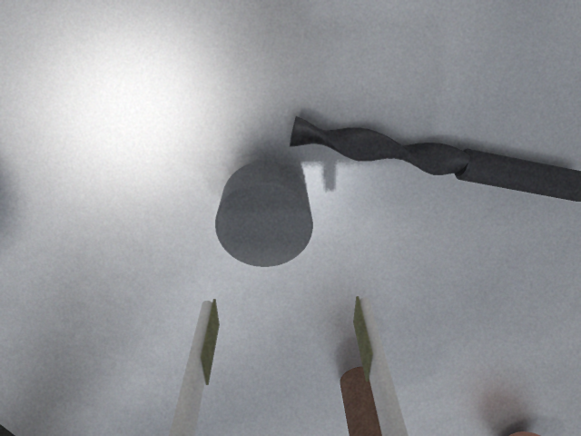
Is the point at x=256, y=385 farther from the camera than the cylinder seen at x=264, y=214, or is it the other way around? point at x=256, y=385
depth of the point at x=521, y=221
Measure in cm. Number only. 17.4
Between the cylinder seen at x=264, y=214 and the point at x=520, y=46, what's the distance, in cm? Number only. 11.3
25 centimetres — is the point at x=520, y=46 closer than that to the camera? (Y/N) Y.
